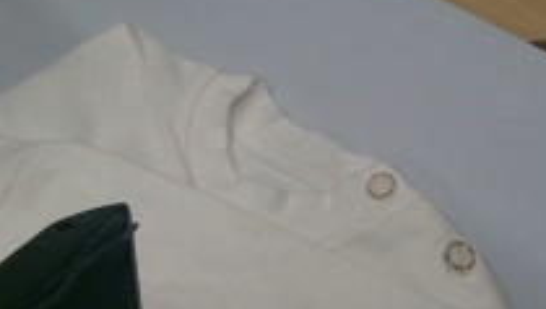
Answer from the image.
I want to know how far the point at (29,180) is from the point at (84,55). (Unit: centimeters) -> Best guess: 7.5 cm.
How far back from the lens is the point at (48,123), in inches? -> Depth: 11.1 in.
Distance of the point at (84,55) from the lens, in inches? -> It's roughly 12.0 in from the lens.
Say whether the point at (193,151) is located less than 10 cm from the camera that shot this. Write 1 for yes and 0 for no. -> 0
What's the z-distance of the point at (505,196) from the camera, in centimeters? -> That's 23.1 cm.
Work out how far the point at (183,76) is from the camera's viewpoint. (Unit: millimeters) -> Approximately 291 mm.
